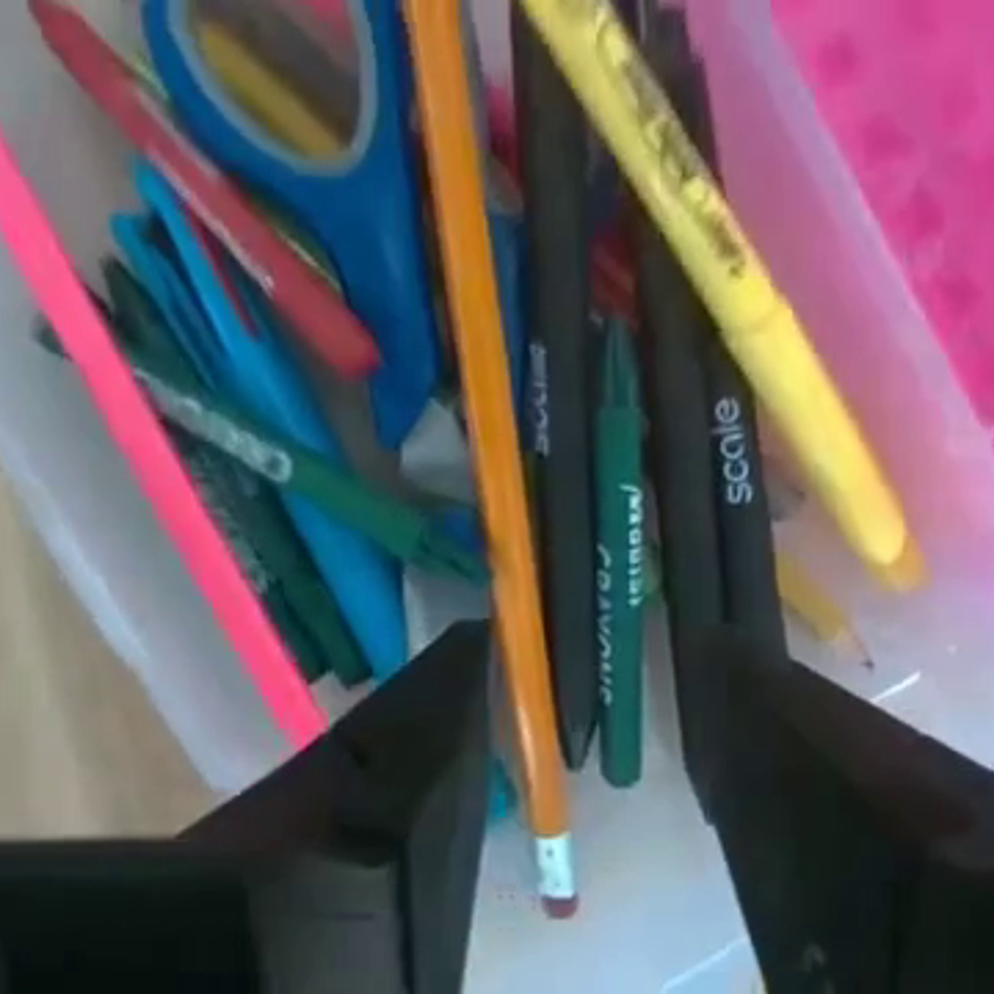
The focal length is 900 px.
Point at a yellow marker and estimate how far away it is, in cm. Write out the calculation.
Location: (713, 277)
Edge pixels: (703, 302), (764, 265)
Apparent size = √((764 - 703)² + (302 - 265)²) = 71 px
True size ≈ 1.1 cm
Depth = focal length · true size / apparent size = 900 · 1.1 / 71 = 13.9 cm
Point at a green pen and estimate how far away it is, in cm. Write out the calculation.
Location: (617, 564)
Edge pixels: (617, 318), (625, 785)
Apparent size = √((625 - 617)² + (785 - 318)²) = 467 px
True size ≈ 8.3 cm
Depth = focal length · true size / apparent size = 900 · 8.3 / 467 = 16.0 cm
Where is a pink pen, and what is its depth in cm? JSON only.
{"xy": [106, 390], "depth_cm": 14.3}
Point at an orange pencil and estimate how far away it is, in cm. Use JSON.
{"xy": [484, 470], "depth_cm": 14.6}
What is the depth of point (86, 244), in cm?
16.0
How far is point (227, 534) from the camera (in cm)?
15.5
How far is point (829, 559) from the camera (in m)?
0.174
